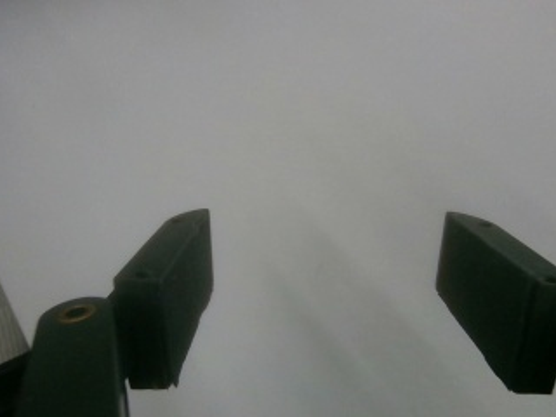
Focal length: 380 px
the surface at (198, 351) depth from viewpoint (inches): 7
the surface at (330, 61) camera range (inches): 10
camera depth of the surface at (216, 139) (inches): 9
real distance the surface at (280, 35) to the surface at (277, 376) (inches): 9
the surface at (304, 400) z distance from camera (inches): 6
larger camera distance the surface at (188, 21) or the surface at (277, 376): surface at (188, 21)
